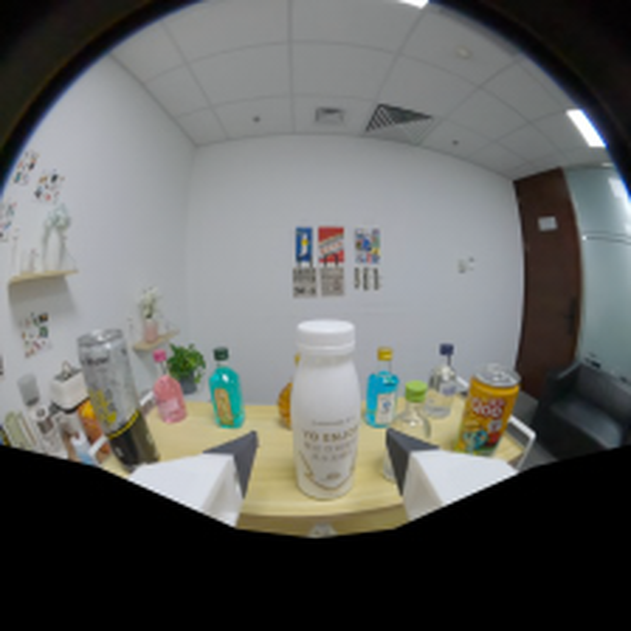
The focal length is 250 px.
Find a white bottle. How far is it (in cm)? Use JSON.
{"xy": [325, 409], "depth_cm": 15.2}
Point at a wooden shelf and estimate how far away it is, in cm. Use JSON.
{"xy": [269, 429], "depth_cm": 27.6}
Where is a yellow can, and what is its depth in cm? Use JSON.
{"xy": [485, 409], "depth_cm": 16.9}
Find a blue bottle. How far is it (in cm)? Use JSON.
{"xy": [226, 390], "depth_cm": 26.4}
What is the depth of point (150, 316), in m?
1.19
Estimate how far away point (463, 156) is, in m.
1.78
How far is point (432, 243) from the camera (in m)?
1.97
